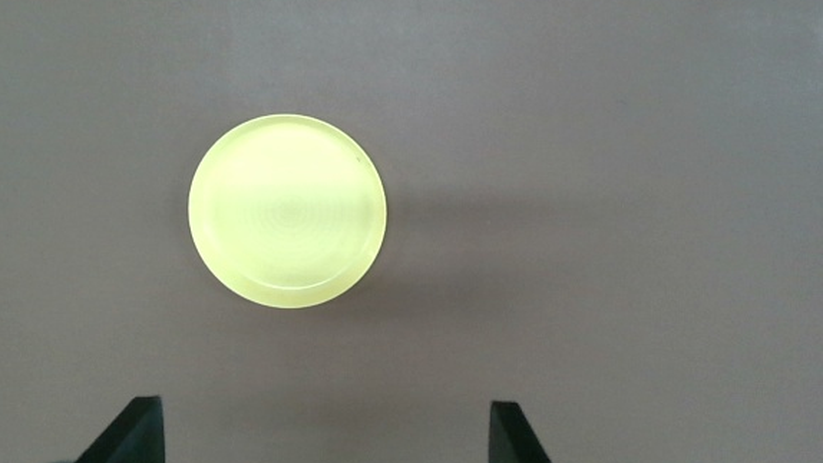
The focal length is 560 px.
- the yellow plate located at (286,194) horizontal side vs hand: Left
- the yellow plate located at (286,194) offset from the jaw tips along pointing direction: 37 cm
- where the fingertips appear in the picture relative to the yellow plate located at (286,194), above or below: Below
